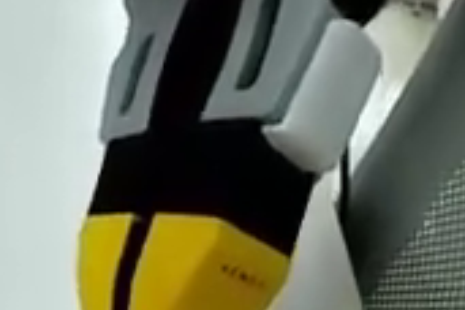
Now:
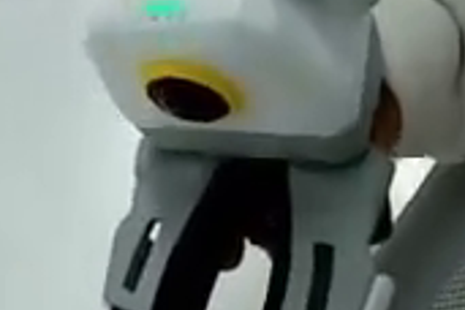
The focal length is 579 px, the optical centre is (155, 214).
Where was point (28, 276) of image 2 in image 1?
[2, 181]
